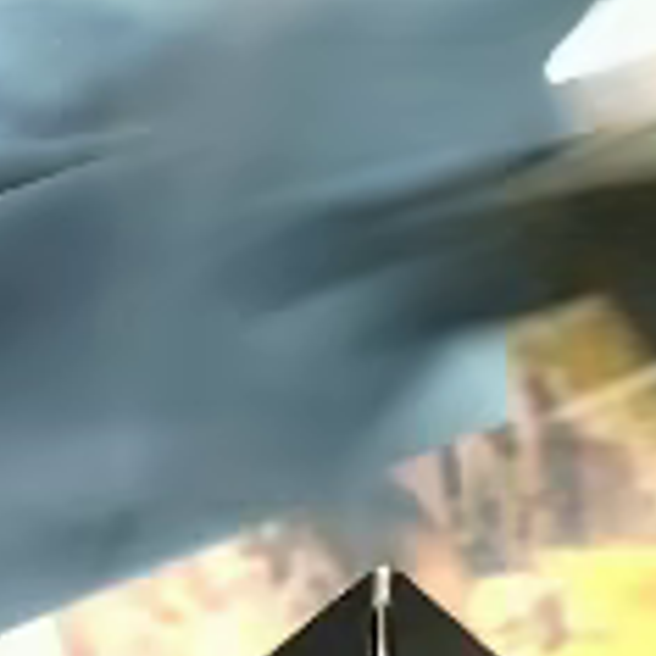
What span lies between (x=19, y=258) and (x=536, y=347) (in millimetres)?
224

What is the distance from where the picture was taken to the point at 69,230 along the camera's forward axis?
412 millimetres

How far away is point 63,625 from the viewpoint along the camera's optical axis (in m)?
0.401

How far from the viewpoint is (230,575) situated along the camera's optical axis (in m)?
0.441

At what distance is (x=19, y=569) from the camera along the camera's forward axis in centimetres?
39.1

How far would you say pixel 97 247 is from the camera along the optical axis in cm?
41.5

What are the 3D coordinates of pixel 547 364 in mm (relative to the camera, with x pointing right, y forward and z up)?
(89, 539, -15)

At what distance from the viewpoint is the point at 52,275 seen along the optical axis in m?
0.407

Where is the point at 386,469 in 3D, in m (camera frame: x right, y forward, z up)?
(0.021, 0.480, -0.051)

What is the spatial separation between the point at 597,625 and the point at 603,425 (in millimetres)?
83

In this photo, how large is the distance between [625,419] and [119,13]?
0.884 feet

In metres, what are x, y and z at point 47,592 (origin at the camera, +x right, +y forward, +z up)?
(-0.084, 0.397, -0.079)

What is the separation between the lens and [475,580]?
1.646ft

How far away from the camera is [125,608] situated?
0.415m

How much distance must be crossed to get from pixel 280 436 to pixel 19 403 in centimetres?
9.2

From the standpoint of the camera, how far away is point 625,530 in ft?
1.824

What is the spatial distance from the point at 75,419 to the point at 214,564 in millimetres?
70

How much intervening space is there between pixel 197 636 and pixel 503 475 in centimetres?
14.5
